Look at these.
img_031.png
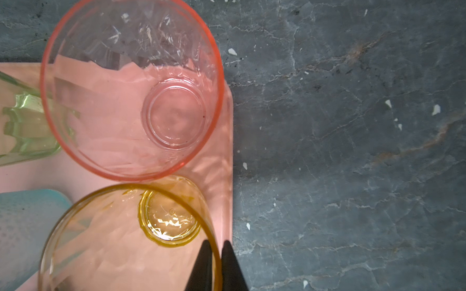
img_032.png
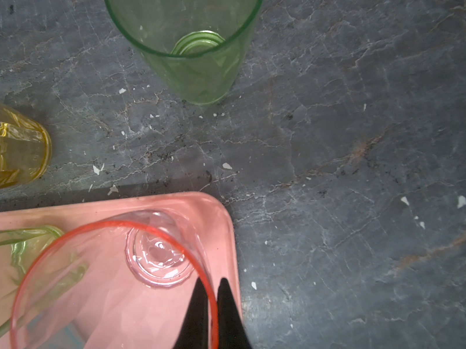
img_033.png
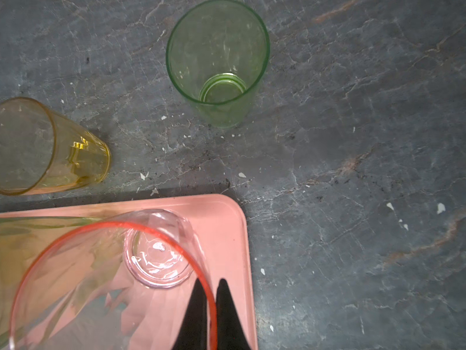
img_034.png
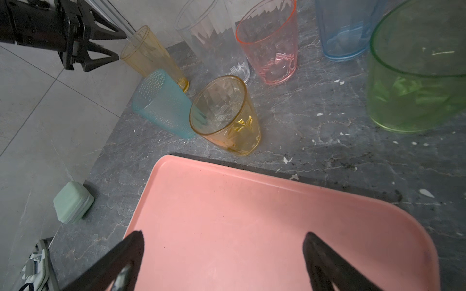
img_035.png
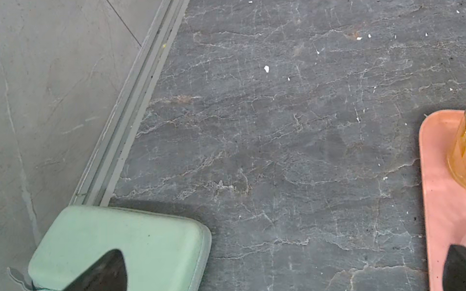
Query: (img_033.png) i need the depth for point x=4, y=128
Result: About 166 mm from the camera.
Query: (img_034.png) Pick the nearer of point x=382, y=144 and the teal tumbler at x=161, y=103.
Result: Looks like point x=382, y=144.
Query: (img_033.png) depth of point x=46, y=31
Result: Estimated at 264 mm.
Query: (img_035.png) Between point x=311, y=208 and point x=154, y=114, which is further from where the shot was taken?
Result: I think point x=154, y=114.
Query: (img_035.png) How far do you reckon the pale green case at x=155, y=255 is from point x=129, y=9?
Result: Best guess: 353 mm.
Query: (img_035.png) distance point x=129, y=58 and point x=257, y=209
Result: Around 319 mm.
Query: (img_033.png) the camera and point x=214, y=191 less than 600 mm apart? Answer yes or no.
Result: yes
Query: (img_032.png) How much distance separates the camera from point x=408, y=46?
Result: 196 mm from the camera.
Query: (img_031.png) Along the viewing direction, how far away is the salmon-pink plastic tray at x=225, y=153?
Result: 167 mm from the camera.
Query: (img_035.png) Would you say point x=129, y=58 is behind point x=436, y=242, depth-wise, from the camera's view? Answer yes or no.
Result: yes
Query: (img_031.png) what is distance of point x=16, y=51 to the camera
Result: I'd say 153 mm.
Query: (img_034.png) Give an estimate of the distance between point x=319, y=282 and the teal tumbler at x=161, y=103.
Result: It comes to 255 mm.
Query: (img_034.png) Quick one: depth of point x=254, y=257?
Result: Point x=254, y=257 sits about 193 mm away.
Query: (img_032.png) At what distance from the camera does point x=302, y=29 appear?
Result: Looks like 191 mm.
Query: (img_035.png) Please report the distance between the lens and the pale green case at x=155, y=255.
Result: 329 mm from the camera.
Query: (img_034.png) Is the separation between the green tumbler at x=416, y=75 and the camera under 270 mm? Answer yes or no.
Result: yes
